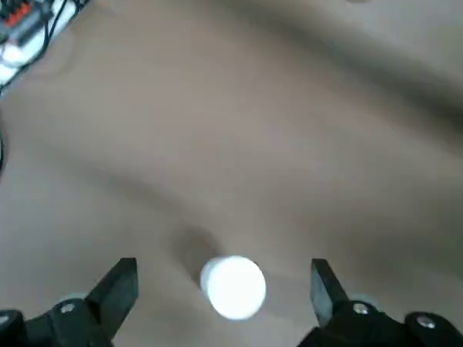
Query: Vertical offset of the oil pot at (236, 288) w.r.t. gripper axis, gripper frame. In centimetres, please. Reply in plain English.
Result: Nudge it 8.5 centimetres down.
Query: Along the gripper's pointing direction, would the oil pot at (236, 288) lie beyond a 30 centimetres advance? Return a boolean.
Result: False
